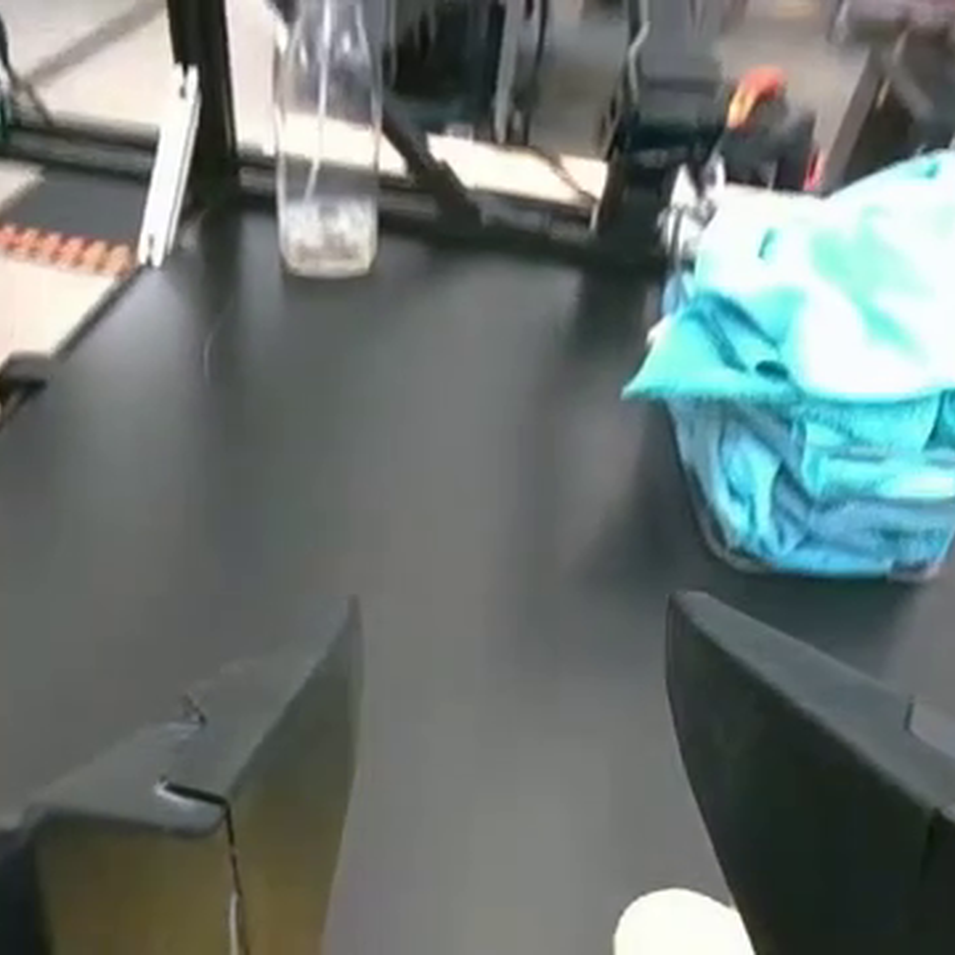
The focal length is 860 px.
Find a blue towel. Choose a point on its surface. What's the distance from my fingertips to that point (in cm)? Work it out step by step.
Where the fingertips would meet: pixel (525, 630), depth: about 10.9 cm
Blue towel: pixel (836, 354), depth: about 43.6 cm
Ahead = object depth - fingertip depth = 43.6 - 10.9 = 32.7 cm
Right of the fingertips: about 19.1 cm
Down from the fingertips: about -8.5 cm
Total distance = sqrt(ahead^2 + right^2 + down^2) = sqrt(32.7^2 + 19.1^2 + (-8.5)^2) = 38.8 cm
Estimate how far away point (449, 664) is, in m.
0.427
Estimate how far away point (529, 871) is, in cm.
35.7
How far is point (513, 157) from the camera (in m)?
0.828
